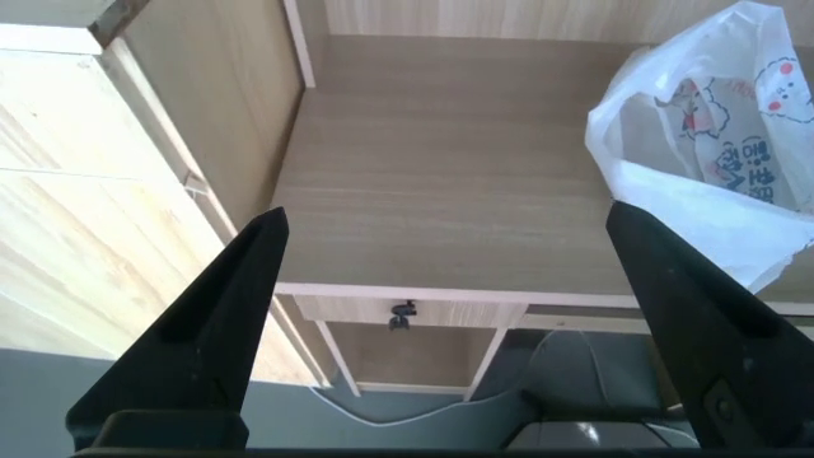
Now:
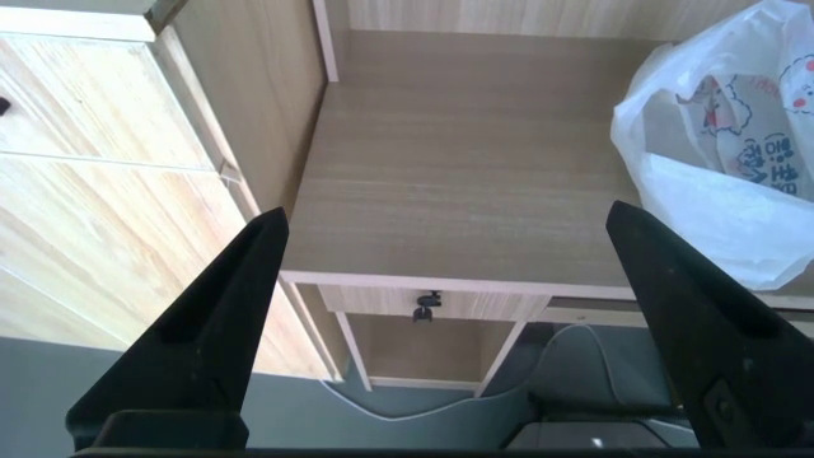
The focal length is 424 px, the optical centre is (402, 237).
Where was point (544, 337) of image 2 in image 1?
[533, 342]
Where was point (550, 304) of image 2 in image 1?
[527, 312]
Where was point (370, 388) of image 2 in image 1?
[359, 394]
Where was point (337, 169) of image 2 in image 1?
[312, 177]
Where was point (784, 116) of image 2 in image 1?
[759, 119]
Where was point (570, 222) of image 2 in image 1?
[546, 228]
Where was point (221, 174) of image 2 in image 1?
[186, 186]
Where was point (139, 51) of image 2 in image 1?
[88, 64]
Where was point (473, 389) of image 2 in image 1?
[462, 394]
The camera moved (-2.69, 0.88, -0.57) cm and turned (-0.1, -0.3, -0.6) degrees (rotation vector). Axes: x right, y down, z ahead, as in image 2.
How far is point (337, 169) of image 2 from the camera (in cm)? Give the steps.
In image 1: (312, 177)
Lens distortion: small
Without the rotation = (312, 177) rotated by (0.1, 0.3, 0.6) degrees = (315, 175)
Parallax in x = 315 - 337 = -22 px
Pixels from centre = 315 - 402 = -87 px
Depth = (focal length * move right - pixels from centre * move ahead) / parallax = (424 * (-2.69) - (-87) * (-0.57)) / (-22) = (-1140.56 - 49.59) / (-22) = -1190.15 / (-22) = 54.1 cm
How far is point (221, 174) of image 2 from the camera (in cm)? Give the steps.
In image 1: (186, 186)
Lens distortion: small
Without the rotation = (186, 186) rotated by (0.1, 0.3, 0.6) degrees = (189, 183)
Parallax in x = 189 - 221 = -32 px
Pixels from centre = 189 - 402 = -213 px
Depth = (focal length * move right - pixels from centre * move ahead) / parallax = (424 * (-2.69) - (-213) * (-0.57)) / (-32) = (-1140.56 - 121.41) / (-32) = -1261.97 / (-32) = 39.4 cm
